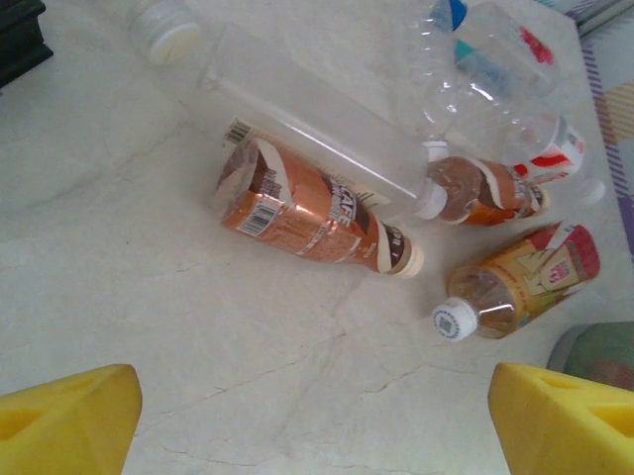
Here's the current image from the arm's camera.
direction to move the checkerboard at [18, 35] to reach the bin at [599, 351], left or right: right
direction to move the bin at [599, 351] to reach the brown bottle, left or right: left
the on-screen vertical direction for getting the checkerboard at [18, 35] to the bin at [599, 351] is down
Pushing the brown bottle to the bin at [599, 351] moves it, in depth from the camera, farther
